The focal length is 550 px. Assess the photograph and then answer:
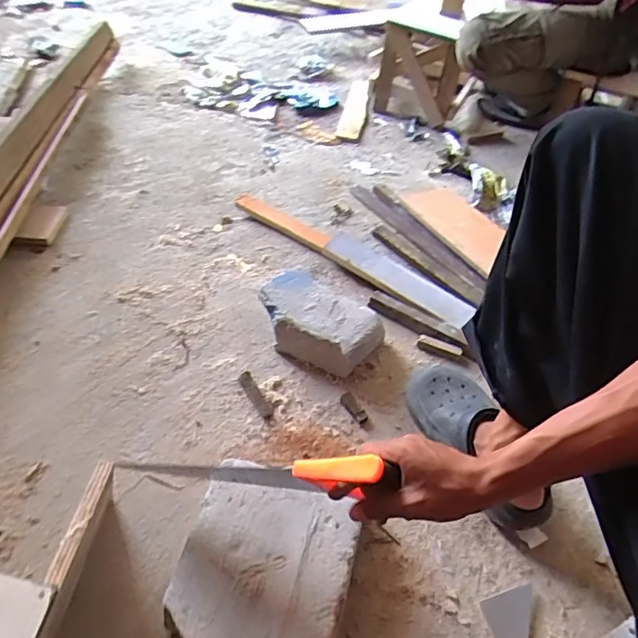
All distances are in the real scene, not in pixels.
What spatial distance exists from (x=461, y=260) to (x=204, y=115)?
2.964 feet

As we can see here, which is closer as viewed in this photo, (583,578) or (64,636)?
(64,636)

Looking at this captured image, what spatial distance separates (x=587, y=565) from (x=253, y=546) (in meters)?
0.454

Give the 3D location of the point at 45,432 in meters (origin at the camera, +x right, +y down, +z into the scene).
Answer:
(-0.405, 0.168, 0.811)

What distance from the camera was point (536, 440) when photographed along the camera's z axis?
0.464 meters

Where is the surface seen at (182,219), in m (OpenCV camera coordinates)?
(-0.297, -0.216, 1.190)

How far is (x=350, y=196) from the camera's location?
131.0 centimetres

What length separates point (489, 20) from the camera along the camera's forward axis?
138.7cm

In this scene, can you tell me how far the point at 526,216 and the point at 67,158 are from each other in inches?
43.17

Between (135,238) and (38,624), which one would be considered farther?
(135,238)

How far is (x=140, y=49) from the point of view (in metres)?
1.920

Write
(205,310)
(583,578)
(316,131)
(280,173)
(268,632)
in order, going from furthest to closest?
1. (316,131)
2. (280,173)
3. (205,310)
4. (583,578)
5. (268,632)

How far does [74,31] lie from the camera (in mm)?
1923

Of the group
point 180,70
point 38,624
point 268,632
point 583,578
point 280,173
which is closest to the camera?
point 38,624

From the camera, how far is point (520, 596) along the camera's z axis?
0.696 m

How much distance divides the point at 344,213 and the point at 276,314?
1.390 ft

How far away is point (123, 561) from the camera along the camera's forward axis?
2.273 ft

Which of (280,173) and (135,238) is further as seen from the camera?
(280,173)

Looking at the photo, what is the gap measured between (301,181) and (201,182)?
243 millimetres

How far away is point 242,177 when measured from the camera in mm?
1344

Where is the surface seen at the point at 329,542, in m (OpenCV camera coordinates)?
(0.013, 0.272, 0.665)

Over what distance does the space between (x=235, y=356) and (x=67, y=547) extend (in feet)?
1.344

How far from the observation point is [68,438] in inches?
31.80
